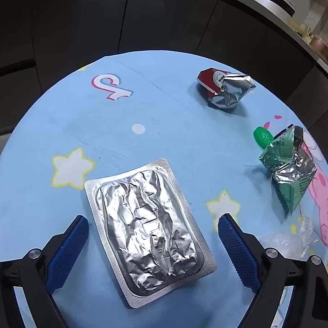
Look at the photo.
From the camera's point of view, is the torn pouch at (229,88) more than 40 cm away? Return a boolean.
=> false
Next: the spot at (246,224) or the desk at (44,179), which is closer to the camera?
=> the desk at (44,179)
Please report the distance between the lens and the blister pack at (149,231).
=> 11.4 cm
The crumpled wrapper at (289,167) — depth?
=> 16.5 cm
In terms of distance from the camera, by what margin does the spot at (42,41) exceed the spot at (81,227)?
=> 30.8 cm
